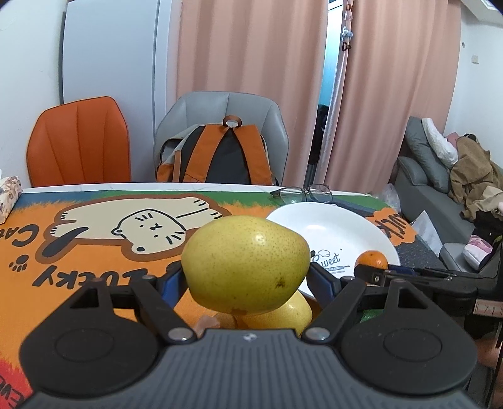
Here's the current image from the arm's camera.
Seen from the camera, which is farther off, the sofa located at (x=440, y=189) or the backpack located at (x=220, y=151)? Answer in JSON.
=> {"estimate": "sofa"}
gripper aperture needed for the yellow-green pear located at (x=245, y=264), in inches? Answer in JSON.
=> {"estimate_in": 2.6}
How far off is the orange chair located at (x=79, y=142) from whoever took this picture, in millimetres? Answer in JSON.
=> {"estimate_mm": 761}
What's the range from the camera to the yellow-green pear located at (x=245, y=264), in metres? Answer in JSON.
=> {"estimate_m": 0.109}
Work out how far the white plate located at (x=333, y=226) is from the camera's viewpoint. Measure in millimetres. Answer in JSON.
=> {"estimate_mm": 366}
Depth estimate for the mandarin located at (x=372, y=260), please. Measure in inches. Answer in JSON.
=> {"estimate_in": 9.2}
